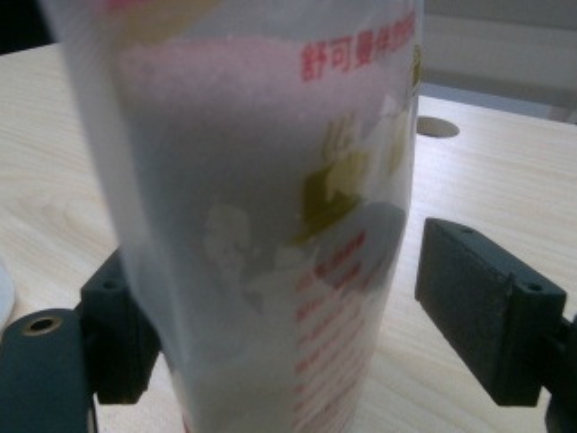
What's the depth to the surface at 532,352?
I'd estimate 71 mm.

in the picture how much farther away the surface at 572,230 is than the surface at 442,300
The surface at 572,230 sits 142 mm further back.

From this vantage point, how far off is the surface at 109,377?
I'd estimate 68 mm.

